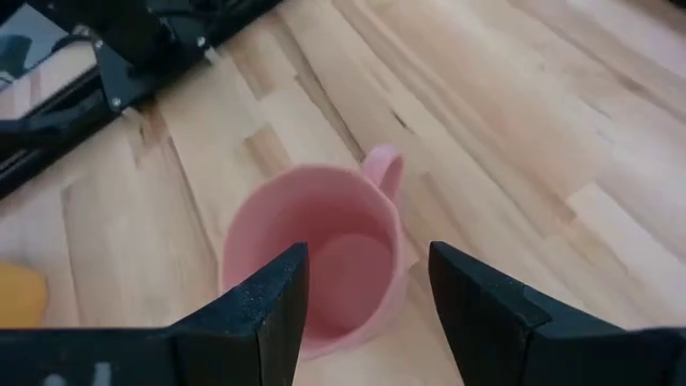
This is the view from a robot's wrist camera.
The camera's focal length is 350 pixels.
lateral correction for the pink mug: left
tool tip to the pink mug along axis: 95 millimetres
